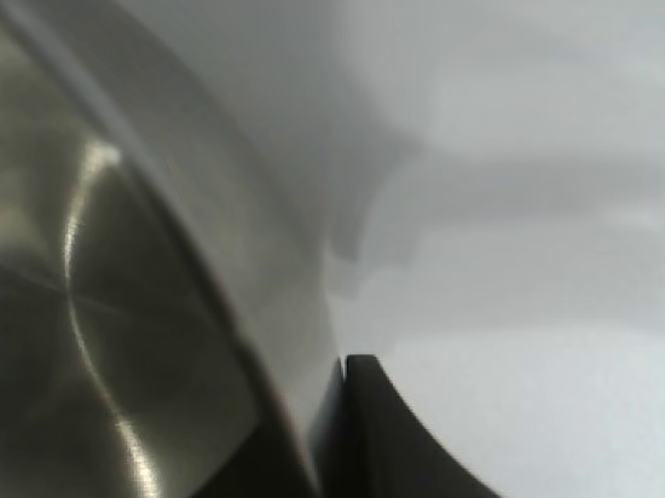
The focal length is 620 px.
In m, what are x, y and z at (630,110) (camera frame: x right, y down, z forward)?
(0.068, -0.031, 0.143)

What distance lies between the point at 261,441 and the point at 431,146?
94mm

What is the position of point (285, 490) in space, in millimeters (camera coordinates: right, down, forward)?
(-6, 29, 75)

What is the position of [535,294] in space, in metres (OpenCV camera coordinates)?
(0.051, 0.012, 0.159)

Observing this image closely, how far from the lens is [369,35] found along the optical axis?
0.154 m

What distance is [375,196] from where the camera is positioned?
0.536 ft

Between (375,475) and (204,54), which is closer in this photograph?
(375,475)

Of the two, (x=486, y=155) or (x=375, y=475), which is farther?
(x=486, y=155)

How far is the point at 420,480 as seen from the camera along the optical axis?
7.7 cm

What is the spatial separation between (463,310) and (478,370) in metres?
0.017

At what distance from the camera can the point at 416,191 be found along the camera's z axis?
16.0cm

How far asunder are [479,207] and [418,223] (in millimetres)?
16

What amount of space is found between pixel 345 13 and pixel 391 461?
0.369 feet

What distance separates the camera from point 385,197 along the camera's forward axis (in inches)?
6.41

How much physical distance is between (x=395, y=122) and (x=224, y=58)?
0.049 meters

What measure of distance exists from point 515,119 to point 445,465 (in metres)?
0.096

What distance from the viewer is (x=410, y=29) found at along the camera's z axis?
0.151 m

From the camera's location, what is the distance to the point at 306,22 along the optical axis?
0.157 m

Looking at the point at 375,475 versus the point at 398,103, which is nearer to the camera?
the point at 375,475

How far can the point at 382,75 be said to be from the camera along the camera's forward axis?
15.5 centimetres

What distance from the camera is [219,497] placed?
0.073m
